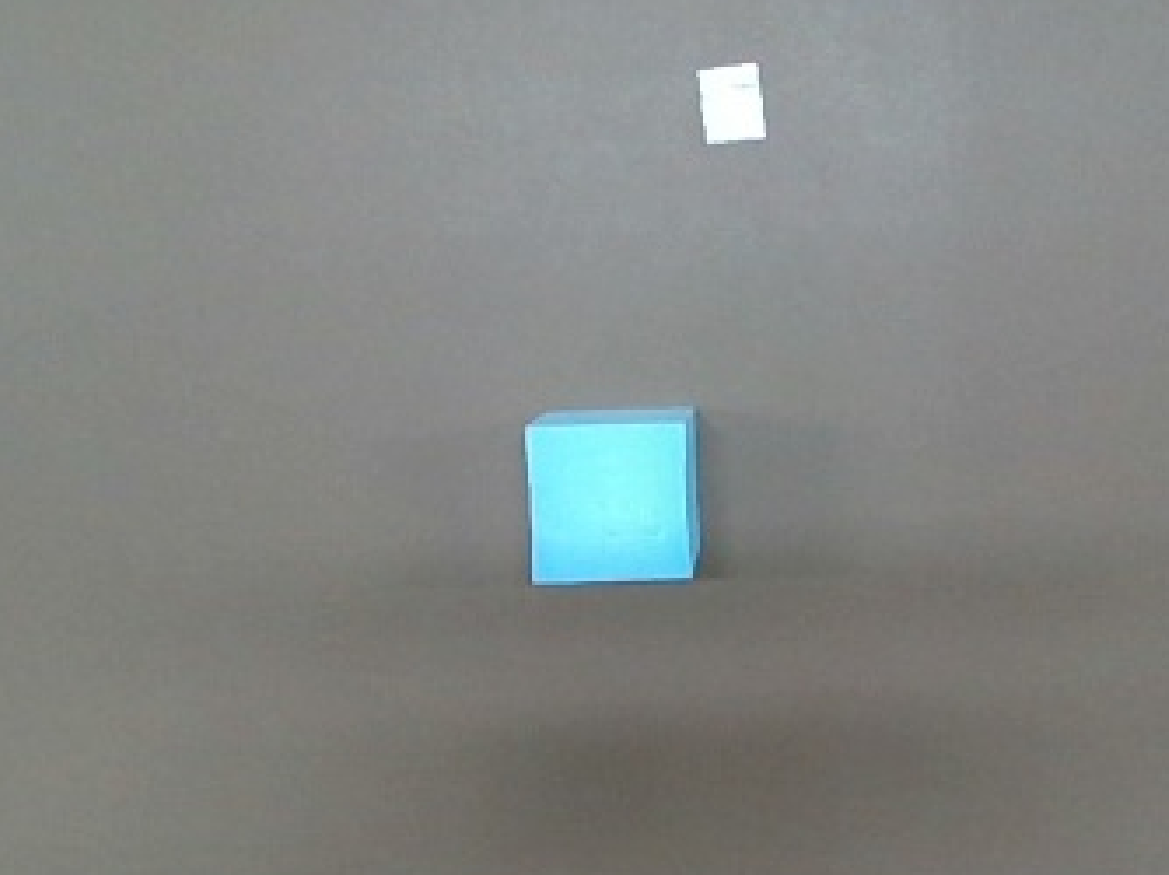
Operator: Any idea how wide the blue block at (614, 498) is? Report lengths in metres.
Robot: 0.062
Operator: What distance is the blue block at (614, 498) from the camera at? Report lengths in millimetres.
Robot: 503
